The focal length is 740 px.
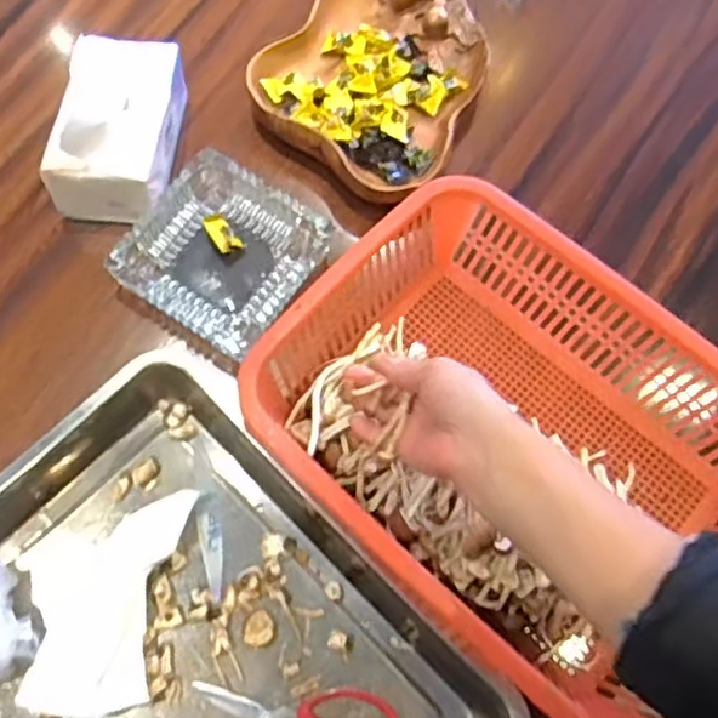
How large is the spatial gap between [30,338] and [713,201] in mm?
640

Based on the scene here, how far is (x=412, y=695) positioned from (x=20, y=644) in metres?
0.28

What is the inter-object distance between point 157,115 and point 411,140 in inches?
9.23

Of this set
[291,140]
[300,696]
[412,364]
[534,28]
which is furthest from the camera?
[534,28]

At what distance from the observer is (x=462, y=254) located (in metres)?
0.67

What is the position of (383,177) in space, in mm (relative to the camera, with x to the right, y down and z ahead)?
(21, -169, 684)

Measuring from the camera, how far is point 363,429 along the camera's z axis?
534mm

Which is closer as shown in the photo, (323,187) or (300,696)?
(300,696)

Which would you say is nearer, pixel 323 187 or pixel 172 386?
pixel 172 386

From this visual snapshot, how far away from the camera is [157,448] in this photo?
0.59 meters

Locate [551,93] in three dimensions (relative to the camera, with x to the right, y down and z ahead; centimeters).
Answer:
(19.8, -27.7, 77.5)

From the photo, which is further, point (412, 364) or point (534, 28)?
point (534, 28)

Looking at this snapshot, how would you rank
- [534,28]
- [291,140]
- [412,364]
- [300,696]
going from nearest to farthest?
[412,364], [300,696], [291,140], [534,28]

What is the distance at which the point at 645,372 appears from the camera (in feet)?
2.04

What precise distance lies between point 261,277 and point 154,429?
0.17 metres

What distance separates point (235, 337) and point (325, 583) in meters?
0.21

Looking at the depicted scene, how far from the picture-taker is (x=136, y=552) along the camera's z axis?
56.3 cm

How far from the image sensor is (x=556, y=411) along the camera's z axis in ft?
2.17

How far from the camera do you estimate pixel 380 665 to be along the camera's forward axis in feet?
1.84

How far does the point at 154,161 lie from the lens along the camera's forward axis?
2.041 feet

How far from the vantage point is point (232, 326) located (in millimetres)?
634

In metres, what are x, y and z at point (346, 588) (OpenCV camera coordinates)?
(-0.012, 0.174, 0.578)

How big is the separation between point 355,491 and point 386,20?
0.49m
